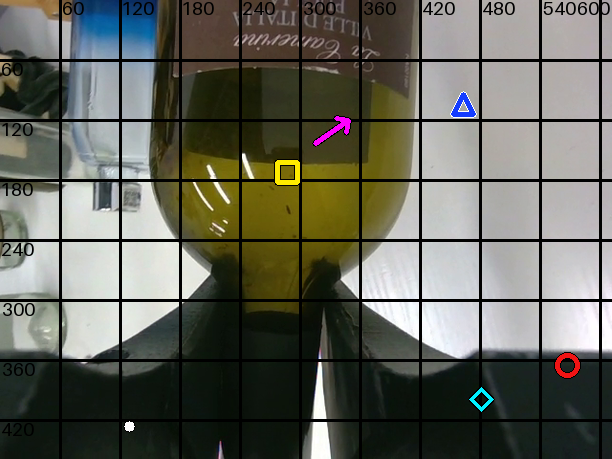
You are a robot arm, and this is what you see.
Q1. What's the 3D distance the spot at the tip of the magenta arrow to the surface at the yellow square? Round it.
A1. about 2 centimeters

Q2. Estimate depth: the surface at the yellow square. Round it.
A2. about 10 centimeters

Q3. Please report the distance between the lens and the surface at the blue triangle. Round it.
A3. about 24 centimeters

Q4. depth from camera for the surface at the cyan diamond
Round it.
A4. about 4 centimeters

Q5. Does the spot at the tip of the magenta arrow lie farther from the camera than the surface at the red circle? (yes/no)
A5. yes

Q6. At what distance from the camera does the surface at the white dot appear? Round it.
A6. about 5 centimeters

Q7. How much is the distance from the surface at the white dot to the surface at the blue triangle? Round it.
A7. about 24 centimeters

